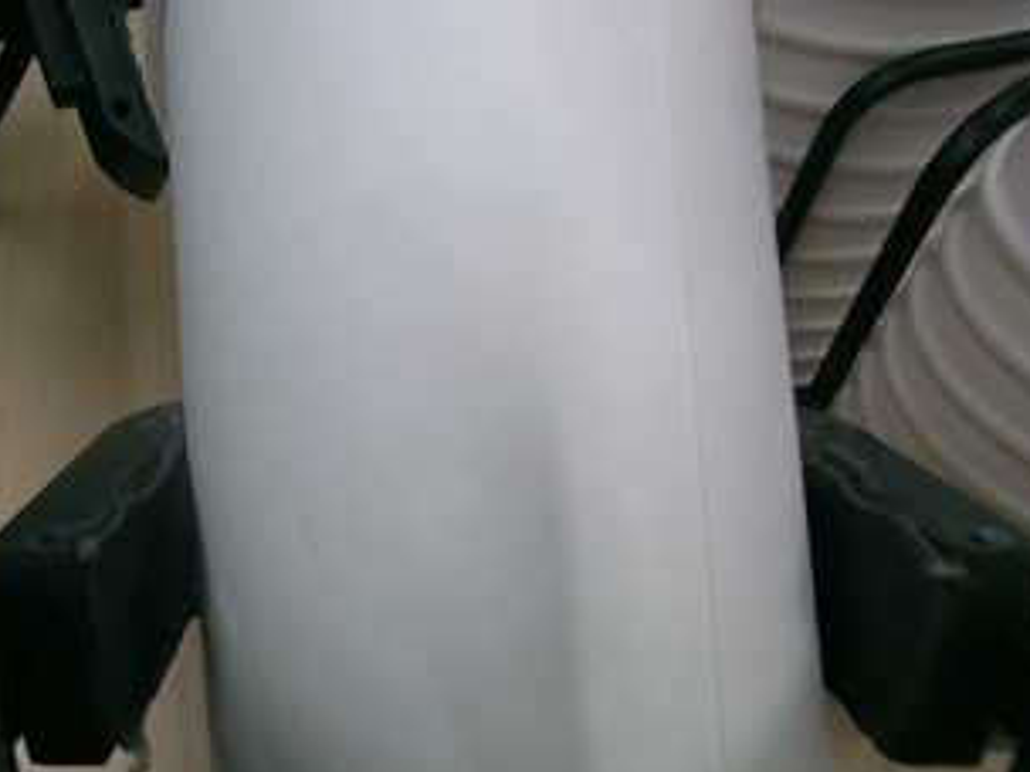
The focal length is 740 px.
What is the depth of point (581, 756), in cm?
6.1
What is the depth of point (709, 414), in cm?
6.6
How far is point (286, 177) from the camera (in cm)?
6.7
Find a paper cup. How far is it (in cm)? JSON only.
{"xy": [476, 421], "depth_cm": 6.4}
